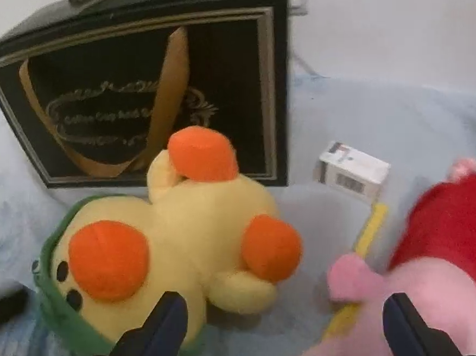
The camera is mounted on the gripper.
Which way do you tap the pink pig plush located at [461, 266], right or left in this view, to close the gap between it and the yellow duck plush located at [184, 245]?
left
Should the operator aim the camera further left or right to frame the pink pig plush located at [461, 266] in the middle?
right
